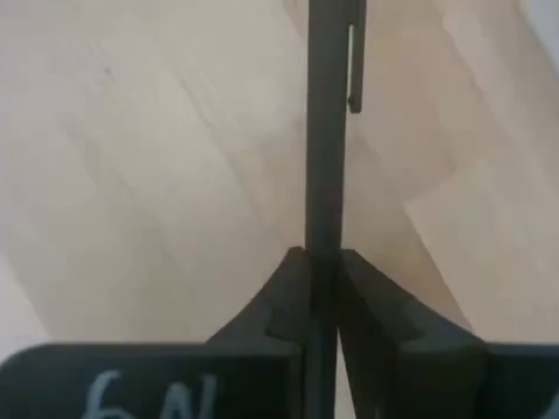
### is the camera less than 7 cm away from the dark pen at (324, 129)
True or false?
False

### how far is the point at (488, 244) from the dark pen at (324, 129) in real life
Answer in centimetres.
9.2 cm

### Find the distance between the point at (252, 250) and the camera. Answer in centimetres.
14.6 cm

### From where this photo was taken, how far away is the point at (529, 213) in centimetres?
14.4 cm

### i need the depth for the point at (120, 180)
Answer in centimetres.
14.7 cm

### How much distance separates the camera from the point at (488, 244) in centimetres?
14.4 cm

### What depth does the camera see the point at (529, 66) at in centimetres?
14.2 cm

